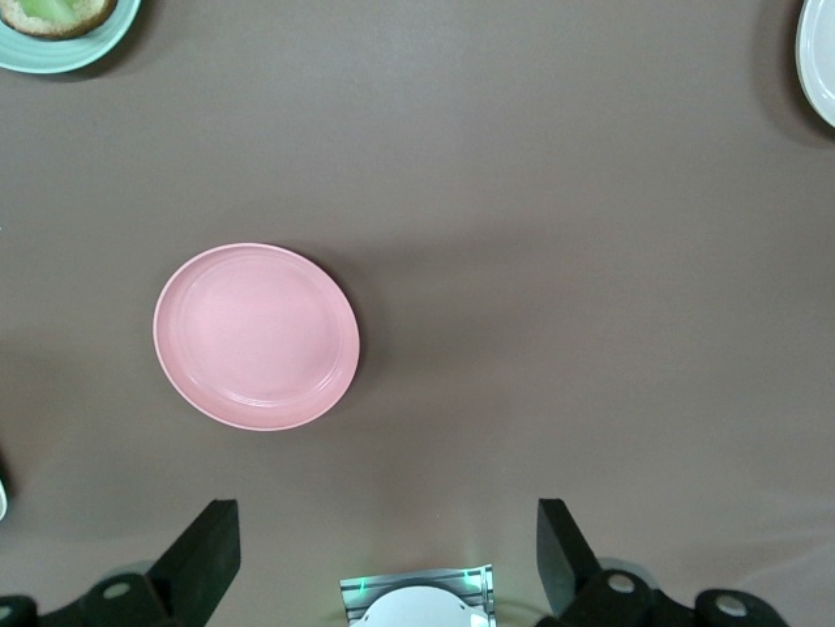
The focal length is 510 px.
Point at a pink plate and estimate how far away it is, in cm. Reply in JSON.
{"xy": [256, 336], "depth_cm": 51.3}
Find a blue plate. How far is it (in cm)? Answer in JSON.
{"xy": [30, 55], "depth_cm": 41.1}
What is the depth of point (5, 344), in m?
0.50
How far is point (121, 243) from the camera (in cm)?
47.6
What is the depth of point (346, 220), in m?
0.48
